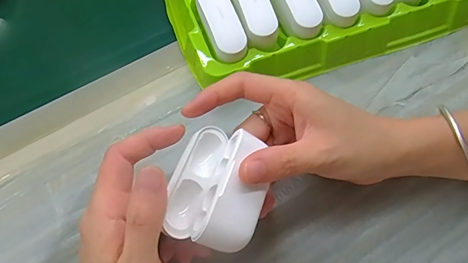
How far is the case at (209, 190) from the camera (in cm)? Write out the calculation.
Edge pixels: (215, 127), (215, 251)
Physical size ≈ 6.7 cm
Apparent size = 251 − 127 = 124 px
Focal length ≈ 370 px
Depth = focal length × physical size / apparent size = 370 × 6.7 / 124 = 20.0 cm
